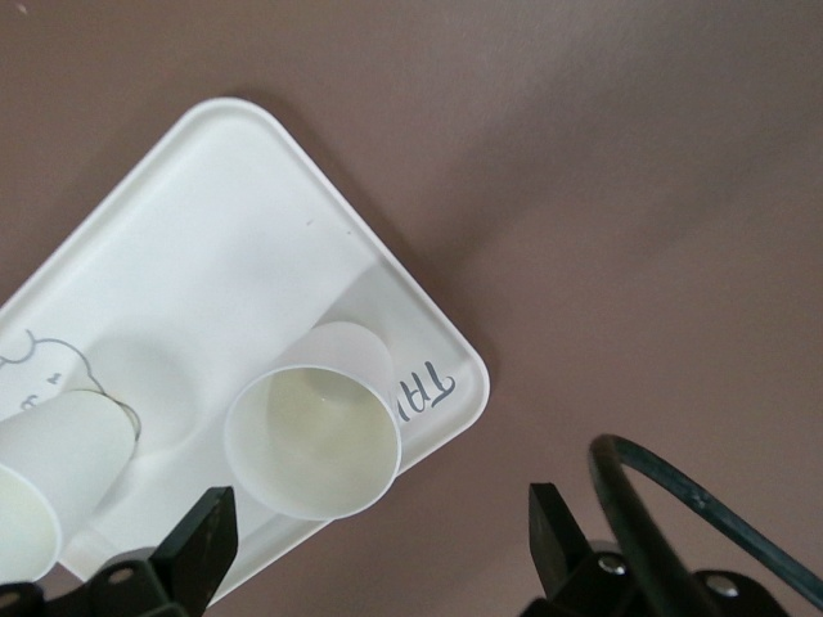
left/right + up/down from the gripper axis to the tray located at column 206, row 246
Move the gripper 10.0 cm to the left and 8.2 cm up.

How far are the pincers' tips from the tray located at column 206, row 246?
Around 17.3 cm, I'd say.

